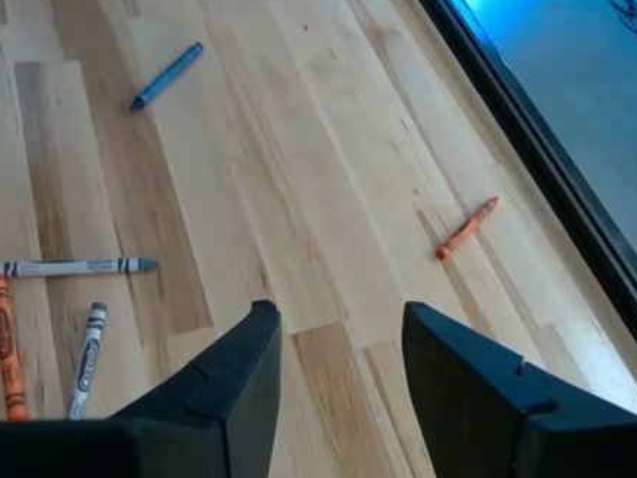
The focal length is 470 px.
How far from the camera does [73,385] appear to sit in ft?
0.821

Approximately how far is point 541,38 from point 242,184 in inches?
98.14

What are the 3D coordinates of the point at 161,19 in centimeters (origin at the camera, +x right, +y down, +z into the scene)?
(-13.6, -18.9, 40.2)

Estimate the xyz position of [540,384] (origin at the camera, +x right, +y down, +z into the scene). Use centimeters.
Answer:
(3.2, 2.1, 6.8)

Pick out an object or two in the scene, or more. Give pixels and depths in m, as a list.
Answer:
- blue crayon (165, 77): 0.367 m

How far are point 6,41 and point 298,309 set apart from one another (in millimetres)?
295

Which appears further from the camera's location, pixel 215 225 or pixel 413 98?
pixel 413 98

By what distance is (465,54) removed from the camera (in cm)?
49.7

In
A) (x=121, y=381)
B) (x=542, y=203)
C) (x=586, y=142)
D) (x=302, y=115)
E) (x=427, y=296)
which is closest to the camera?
(x=121, y=381)

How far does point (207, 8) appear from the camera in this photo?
42.6 cm

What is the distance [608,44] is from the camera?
250.4cm

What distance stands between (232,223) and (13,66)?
7.86 inches

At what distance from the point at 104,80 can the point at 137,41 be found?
5.3cm

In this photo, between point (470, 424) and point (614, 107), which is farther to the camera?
point (614, 107)

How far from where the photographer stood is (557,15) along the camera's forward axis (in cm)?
249.8

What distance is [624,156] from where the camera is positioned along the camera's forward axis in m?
2.067

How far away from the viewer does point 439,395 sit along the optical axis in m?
0.084

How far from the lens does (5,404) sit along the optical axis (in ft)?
0.775
